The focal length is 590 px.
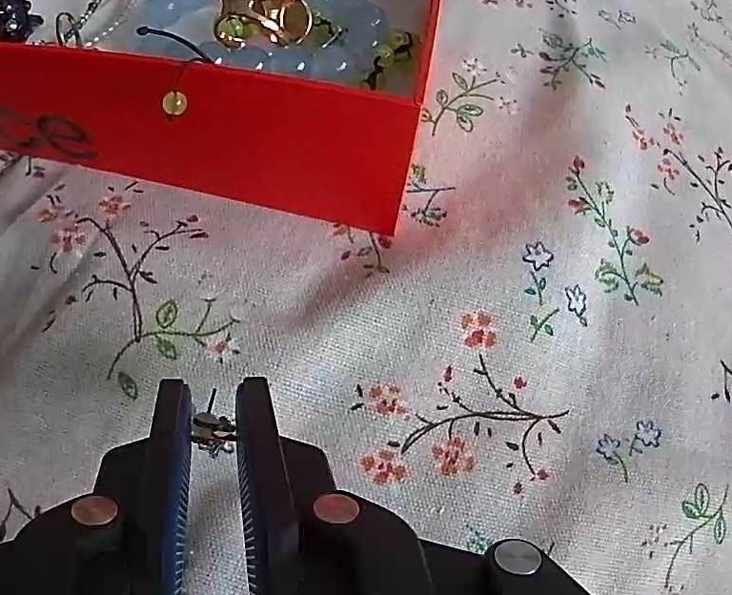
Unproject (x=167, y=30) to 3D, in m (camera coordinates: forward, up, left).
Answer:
(0.156, 0.080, 0.057)

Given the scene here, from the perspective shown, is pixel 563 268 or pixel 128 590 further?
pixel 563 268

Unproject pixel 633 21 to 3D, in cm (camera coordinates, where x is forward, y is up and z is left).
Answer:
(24.6, 12.7, -13.9)

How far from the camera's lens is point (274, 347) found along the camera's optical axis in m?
0.154

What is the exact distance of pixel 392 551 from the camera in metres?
0.073

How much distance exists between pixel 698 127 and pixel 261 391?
0.698ft

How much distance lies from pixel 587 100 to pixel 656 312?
84mm

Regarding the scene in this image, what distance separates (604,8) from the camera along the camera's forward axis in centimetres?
24.9

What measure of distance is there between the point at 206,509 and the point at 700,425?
0.477 feet

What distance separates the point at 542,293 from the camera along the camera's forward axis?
0.168m

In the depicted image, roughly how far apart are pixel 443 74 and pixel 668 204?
9.8 centimetres

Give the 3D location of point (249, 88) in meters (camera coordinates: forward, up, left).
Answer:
(0.130, 0.049, 0.026)

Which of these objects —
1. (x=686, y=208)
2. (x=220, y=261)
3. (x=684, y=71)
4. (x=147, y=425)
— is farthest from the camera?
(x=684, y=71)

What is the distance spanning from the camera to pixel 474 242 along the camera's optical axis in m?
0.174

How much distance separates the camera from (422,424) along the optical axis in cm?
15.2

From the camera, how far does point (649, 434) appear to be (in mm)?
157

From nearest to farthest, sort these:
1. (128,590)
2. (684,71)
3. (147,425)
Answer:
1. (128,590)
2. (147,425)
3. (684,71)

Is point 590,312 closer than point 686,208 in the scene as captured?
Yes

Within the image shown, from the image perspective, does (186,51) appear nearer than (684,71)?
Yes

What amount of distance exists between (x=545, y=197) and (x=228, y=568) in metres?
0.142

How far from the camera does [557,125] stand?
0.201m

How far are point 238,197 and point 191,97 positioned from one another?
4.4 cm

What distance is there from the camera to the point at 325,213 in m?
0.173
